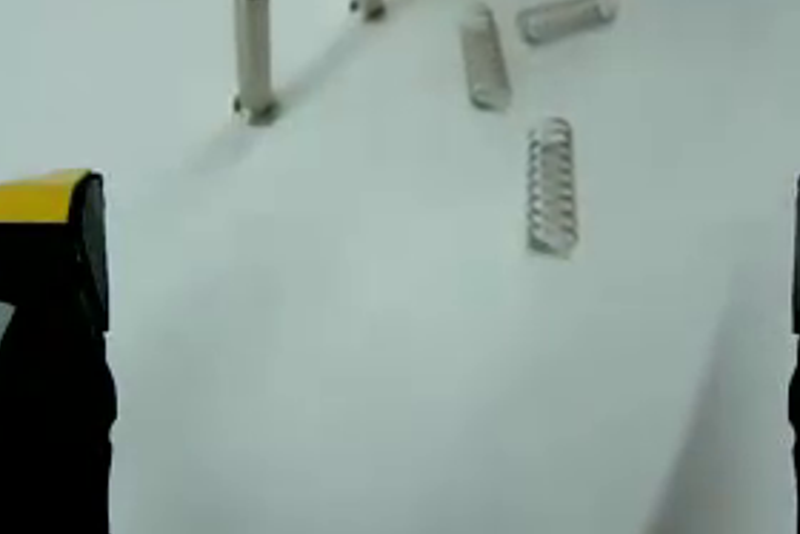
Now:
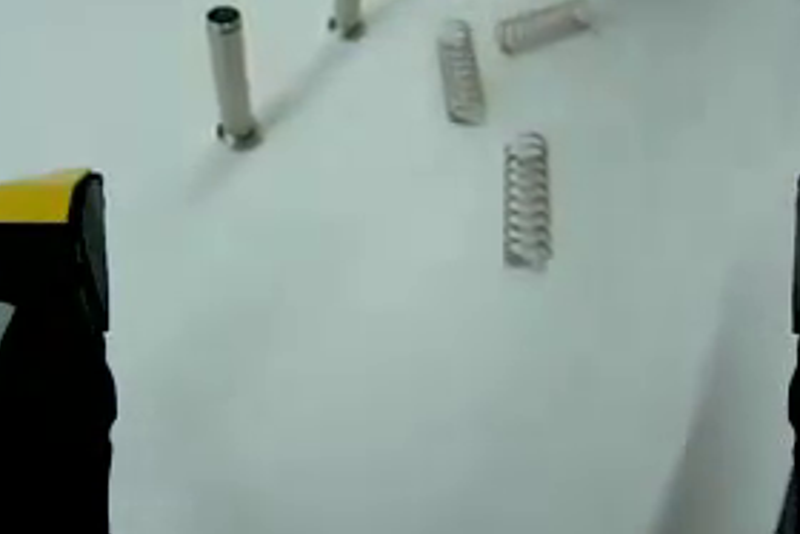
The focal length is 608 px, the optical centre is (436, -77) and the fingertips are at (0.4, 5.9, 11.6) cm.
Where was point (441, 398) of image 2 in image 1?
[457, 387]
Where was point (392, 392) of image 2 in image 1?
[407, 380]
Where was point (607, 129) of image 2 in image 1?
[630, 122]
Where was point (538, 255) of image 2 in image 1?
[563, 240]
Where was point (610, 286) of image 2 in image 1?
[631, 277]
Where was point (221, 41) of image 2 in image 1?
[246, 6]
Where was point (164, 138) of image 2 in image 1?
[179, 112]
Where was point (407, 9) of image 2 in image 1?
out of view
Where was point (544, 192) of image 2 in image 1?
[568, 178]
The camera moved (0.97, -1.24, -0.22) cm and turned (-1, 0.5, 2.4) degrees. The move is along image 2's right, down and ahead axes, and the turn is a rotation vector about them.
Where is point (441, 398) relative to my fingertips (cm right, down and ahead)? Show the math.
Same point in image 1: (457, 387)
Lens distortion: too large to triangulate
Depth by eye ≈ 13.4 cm
Right of the camera ≈ 0.1 cm
Down from the camera ≈ 13.6 cm
From the fingertips = (right, down, depth) - fingertips = (0.1, 13.6, 13.4) - (0.4, 5.9, 11.6) = (-0.3, 7.7, 1.8) cm
Between the fingers? no
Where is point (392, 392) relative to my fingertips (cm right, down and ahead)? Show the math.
Same point in image 1: (407, 380)
Lens distortion: too large to triangulate
Depth by eye ≈ 13.4 cm
Right of the camera ≈ -1.3 cm
Down from the camera ≈ 13.4 cm
From the fingertips = (right, down, depth) - fingertips = (-1.3, 13.4, 13.4) - (0.4, 5.9, 11.6) = (-1.7, 7.5, 1.8) cm
Between the fingers? no
